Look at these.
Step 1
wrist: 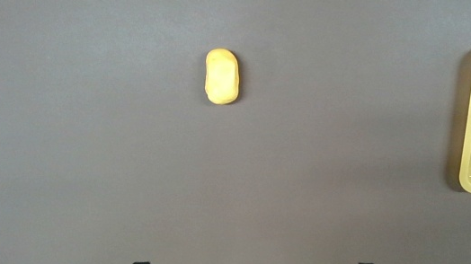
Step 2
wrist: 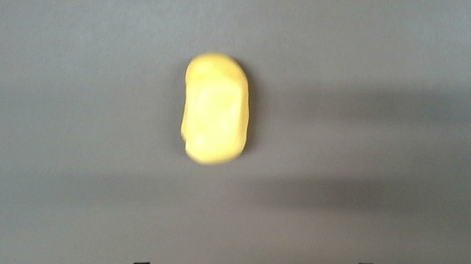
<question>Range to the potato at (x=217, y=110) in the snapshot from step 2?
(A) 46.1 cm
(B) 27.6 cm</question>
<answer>B</answer>
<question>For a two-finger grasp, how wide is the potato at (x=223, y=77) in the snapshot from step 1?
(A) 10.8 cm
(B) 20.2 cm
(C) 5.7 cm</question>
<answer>C</answer>
